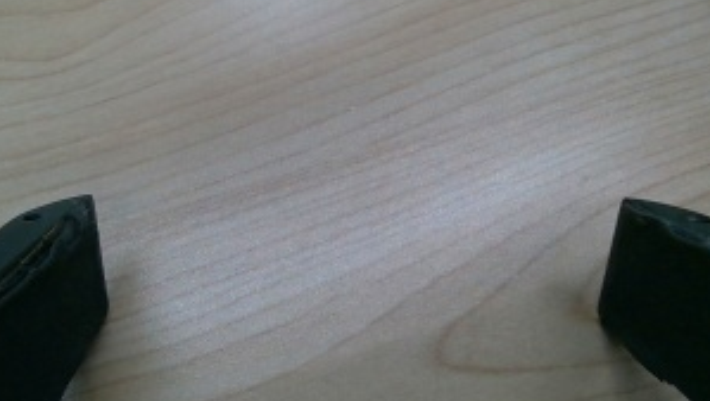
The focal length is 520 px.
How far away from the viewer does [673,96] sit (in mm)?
124

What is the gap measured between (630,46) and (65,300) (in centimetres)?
13.2

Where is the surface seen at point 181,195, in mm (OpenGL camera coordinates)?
(-36, 1, -102)

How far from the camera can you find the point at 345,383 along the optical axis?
0.090 metres

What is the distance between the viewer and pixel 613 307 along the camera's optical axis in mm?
94

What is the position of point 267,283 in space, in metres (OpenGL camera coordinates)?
(-0.017, -0.016, -0.096)

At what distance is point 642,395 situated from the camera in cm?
9.4

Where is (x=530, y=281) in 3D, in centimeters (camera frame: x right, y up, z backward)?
(3.3, -1.5, -10.2)

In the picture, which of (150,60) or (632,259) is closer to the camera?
(632,259)

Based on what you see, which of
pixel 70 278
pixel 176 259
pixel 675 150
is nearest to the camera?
pixel 70 278

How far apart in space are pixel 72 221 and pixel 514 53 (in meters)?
0.102

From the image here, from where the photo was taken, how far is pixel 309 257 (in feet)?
0.326

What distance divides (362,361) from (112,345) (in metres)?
0.045

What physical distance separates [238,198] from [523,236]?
0.057 m

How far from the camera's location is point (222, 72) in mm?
116

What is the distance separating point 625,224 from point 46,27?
0.129 metres

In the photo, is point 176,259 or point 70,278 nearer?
point 70,278

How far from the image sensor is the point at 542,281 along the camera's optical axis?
0.102 m

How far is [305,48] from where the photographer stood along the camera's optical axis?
121 mm

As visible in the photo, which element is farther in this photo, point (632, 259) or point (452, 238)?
point (452, 238)

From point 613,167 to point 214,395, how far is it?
0.303 ft

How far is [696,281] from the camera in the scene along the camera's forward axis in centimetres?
6.9

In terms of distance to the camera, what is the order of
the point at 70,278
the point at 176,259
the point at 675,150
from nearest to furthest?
the point at 70,278 < the point at 176,259 < the point at 675,150
